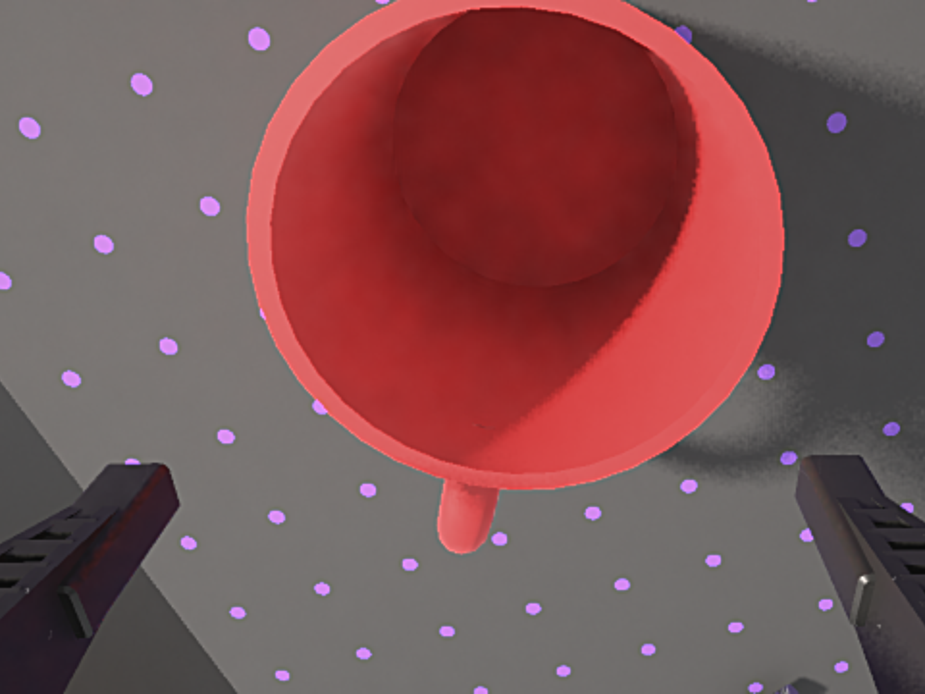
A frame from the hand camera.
### Say the move that gets the fingers lined up with the surface at (683, 517). Report lengths in inches. Round it.
2 to the right / 3 down

### Say the move that gets the fingers lined up with the surface at (268, 648). Report lengths in inches. Round it.
3 to the left / 5 down

### how much further does the gripper need to advance to be level with the mug
Report lengths in inches. Round it. Leave out the unit.
4

### How deep is the surface at (683, 517) relative to the fingertips, in the gripper's pointing direction? Report lengths in inches. Round it. Leave out the unit.
4

